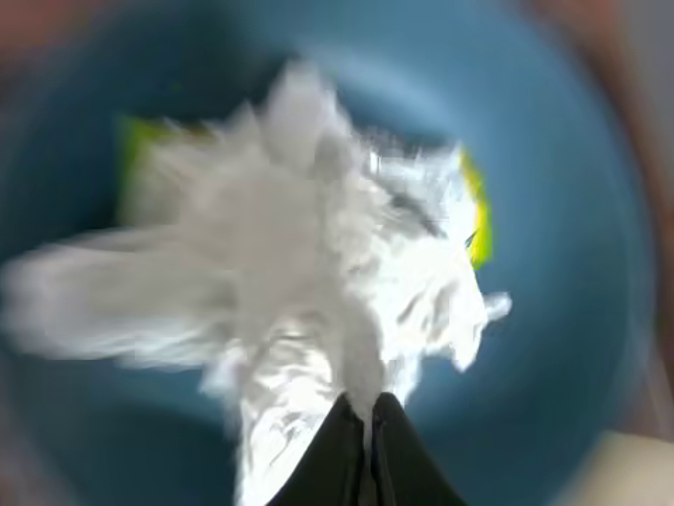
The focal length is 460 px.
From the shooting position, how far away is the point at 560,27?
0.219 m

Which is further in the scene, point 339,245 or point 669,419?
point 669,419

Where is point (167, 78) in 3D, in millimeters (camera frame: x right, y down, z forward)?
(-52, -54, 144)

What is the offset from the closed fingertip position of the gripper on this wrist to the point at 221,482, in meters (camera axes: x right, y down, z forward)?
(-0.038, 0.033, 0.039)

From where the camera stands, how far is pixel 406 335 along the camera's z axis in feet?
0.508

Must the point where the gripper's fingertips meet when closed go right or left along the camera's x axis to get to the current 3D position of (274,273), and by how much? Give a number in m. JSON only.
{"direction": "left", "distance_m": 0.023}

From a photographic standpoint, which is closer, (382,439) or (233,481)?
(382,439)

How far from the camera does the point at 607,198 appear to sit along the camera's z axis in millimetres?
159

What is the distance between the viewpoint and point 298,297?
0.137 meters

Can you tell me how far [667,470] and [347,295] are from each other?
0.352ft

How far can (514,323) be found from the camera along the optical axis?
18.3 centimetres

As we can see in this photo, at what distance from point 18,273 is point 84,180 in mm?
31

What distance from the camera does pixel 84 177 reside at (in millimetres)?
135

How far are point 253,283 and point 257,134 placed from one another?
4.9cm

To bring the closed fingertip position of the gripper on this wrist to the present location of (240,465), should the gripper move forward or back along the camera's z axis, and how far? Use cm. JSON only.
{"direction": "forward", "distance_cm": 4.4}

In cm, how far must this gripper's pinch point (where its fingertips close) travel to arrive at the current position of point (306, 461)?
3.3

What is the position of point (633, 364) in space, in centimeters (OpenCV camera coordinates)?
(10.0, 3.8, 14.7)

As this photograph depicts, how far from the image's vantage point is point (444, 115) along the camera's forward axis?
17.9cm

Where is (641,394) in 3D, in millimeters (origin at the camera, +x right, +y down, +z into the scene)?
(146, 68, 209)

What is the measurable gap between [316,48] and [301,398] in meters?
0.118

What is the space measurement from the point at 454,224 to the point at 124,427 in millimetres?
123

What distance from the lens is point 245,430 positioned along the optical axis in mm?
140

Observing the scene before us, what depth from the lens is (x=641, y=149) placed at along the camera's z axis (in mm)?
222

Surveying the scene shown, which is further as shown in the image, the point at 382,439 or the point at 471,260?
the point at 471,260

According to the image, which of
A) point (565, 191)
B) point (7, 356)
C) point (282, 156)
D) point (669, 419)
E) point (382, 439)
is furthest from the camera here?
point (669, 419)

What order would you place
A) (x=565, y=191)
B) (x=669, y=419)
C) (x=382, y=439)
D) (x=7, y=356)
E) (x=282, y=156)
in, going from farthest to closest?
(x=669, y=419) > (x=565, y=191) > (x=282, y=156) > (x=7, y=356) > (x=382, y=439)

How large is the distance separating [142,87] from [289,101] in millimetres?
45
